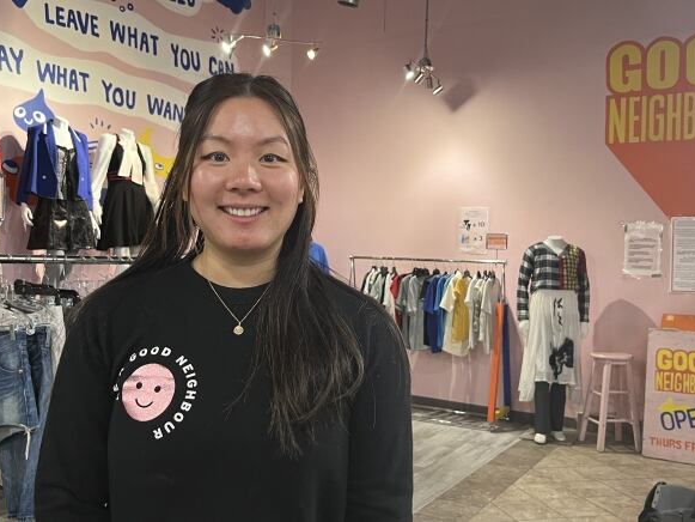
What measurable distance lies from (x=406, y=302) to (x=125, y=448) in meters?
5.07

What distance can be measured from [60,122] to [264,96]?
3.99 m

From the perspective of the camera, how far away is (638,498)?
4042mm

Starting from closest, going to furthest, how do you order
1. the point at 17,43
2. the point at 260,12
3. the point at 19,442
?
the point at 19,442 < the point at 17,43 < the point at 260,12

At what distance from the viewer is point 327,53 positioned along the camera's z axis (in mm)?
6929

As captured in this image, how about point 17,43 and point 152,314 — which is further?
point 17,43

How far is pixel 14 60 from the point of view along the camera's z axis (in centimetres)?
472

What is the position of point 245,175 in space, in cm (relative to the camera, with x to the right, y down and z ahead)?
(-15, -13, 107)

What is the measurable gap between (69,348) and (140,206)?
4162mm

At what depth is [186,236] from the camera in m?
1.24

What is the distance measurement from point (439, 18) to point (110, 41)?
110 inches

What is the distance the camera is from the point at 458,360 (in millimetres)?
6207

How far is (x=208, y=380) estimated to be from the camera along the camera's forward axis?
1030mm

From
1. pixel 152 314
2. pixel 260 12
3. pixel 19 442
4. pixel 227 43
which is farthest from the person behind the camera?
pixel 260 12

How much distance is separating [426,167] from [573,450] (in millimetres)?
2717

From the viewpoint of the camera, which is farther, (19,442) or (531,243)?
(531,243)

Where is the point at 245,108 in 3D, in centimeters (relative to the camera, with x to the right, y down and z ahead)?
(-16, -24, 109)

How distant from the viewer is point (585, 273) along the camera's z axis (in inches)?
208

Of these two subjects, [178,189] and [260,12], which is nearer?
[178,189]

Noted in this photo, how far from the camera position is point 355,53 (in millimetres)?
6739

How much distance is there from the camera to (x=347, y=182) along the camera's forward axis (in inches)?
269

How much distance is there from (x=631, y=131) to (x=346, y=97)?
104 inches

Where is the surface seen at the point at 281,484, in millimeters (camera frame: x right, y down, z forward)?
(-93, 315, 997)
